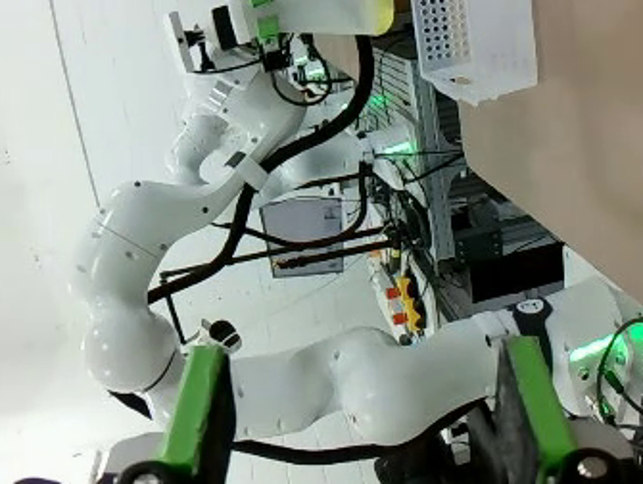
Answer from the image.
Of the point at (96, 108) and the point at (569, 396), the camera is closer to the point at (569, 396).
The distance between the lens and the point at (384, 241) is 230 centimetres.
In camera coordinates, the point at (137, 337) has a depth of 82 centimetres.
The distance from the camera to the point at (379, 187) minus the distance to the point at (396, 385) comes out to 132 centimetres.
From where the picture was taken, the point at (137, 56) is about 400 centimetres away.
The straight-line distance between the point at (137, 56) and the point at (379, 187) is 243 centimetres.
